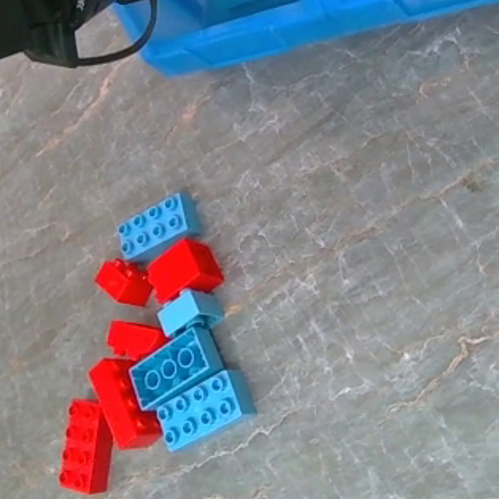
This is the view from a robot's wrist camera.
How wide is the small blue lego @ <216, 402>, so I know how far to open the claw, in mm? Best guess: 31 mm.
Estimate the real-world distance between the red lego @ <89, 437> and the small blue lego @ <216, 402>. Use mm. Roughly 114 mm in a straight line.
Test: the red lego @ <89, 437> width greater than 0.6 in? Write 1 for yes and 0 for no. 1
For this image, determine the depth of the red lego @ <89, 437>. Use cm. The red lego @ <89, 437> sits about 45.7 cm away.
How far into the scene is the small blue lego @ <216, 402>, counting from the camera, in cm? 40.8 cm from the camera.
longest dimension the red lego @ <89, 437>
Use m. I'd say 0.062 m.
